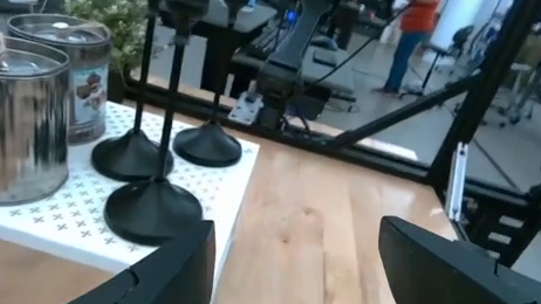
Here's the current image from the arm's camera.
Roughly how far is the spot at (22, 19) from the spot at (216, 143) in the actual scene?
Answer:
19.1 cm
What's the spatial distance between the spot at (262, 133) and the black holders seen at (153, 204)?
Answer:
55.6 cm
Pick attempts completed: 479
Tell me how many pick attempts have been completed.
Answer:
479 pick attempts have been completed.
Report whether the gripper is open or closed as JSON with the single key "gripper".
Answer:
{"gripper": "open"}
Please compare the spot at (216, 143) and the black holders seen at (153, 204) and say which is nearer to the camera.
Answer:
the black holders seen at (153, 204)
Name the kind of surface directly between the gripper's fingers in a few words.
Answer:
A light wooden tabletop
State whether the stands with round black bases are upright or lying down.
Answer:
Upright
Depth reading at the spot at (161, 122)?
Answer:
41.3 cm
